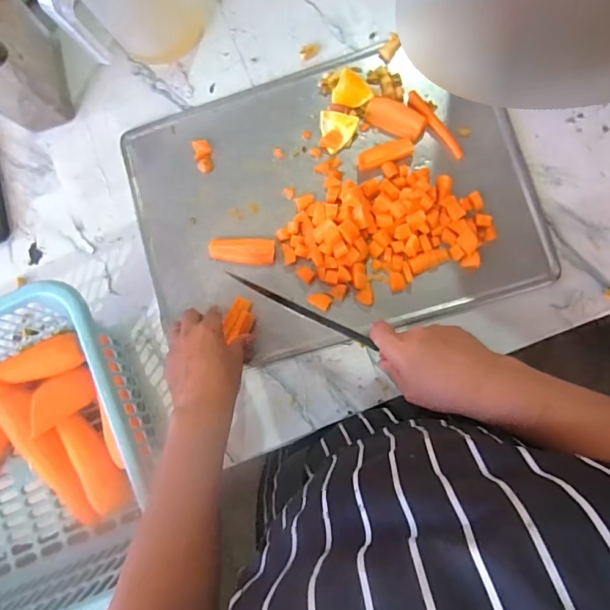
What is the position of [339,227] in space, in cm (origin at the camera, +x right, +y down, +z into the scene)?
(3.8, -8.7, 51.1)

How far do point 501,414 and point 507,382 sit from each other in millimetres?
25

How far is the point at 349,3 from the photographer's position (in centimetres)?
55.5

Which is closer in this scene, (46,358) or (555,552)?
(555,552)

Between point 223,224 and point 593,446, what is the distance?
1.429 ft

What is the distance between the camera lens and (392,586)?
0.613 ft

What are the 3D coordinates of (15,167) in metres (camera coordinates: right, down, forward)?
(-0.386, -0.183, 0.613)

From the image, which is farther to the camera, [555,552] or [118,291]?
[118,291]

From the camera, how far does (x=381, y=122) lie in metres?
0.54

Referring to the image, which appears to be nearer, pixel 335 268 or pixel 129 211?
pixel 335 268

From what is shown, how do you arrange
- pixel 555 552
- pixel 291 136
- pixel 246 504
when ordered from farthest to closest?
pixel 291 136, pixel 246 504, pixel 555 552

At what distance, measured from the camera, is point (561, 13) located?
1.645 ft

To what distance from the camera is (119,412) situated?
16.99 inches

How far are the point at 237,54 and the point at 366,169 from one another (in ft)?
0.74

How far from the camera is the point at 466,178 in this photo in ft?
1.73

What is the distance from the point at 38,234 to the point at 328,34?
446mm

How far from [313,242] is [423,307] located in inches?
5.71

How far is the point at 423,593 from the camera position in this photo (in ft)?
0.59

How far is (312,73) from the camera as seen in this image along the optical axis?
1.832ft

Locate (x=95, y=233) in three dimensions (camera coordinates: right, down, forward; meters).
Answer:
(-0.266, -0.091, 0.584)

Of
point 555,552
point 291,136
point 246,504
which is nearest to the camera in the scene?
point 555,552

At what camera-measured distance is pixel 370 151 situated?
535mm

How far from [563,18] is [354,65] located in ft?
0.75
